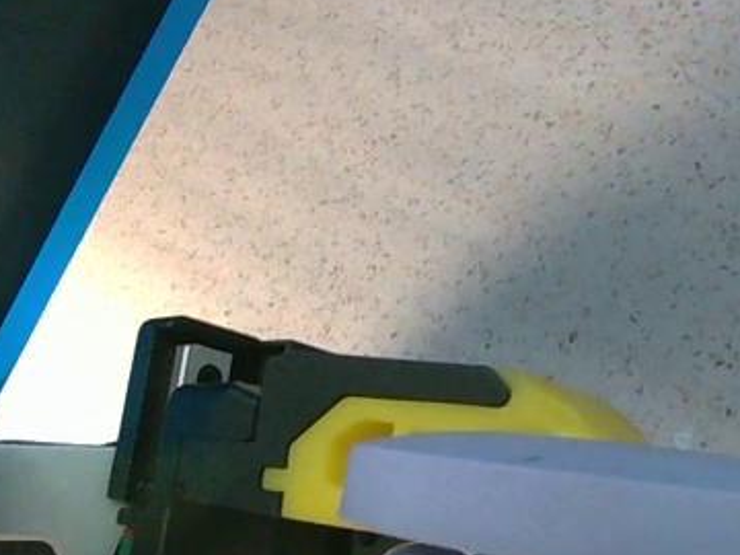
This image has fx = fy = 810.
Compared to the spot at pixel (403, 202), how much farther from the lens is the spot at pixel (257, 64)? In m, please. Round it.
0.12 m
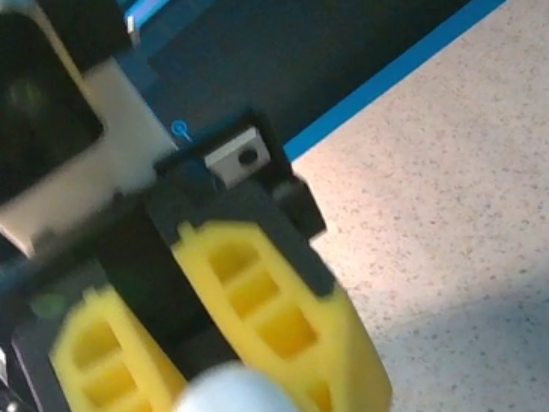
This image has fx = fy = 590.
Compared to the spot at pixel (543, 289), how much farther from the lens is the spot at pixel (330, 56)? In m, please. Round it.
0.32 m
